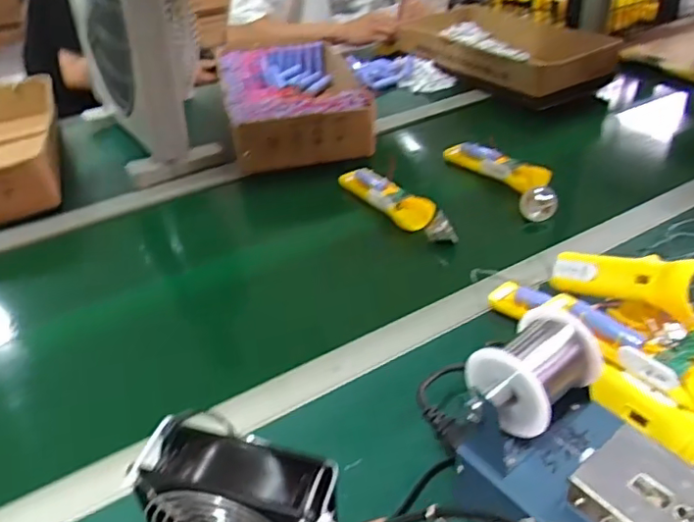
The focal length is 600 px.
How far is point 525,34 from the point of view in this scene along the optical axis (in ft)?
4.184

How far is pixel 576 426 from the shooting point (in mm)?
430

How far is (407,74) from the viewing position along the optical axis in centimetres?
116.4

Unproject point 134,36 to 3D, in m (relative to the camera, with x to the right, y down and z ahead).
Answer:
(-0.273, -0.289, 0.771)

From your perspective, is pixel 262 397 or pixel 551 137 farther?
pixel 551 137

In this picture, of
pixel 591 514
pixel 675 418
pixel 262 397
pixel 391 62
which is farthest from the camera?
pixel 391 62

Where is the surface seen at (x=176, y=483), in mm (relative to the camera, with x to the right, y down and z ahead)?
(-103, 134, 362)

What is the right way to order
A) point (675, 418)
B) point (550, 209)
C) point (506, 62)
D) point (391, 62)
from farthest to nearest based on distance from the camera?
1. point (391, 62)
2. point (506, 62)
3. point (550, 209)
4. point (675, 418)

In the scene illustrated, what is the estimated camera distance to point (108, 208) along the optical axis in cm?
84.1

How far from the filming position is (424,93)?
3.598ft

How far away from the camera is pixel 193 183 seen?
887 mm

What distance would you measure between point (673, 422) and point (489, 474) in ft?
0.509

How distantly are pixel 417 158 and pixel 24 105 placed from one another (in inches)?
27.61

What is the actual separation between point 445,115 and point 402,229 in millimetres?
339

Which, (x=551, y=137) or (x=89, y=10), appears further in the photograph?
(x=551, y=137)

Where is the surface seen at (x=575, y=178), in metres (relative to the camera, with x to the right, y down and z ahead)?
(0.484, -0.175, 1.265)

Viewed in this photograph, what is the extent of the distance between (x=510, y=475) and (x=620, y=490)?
0.069 metres

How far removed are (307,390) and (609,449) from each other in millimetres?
263

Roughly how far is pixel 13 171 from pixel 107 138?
26.1 cm

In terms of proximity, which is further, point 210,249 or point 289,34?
point 289,34

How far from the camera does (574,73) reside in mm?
996

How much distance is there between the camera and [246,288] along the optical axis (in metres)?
1.049

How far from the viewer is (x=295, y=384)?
0.565m
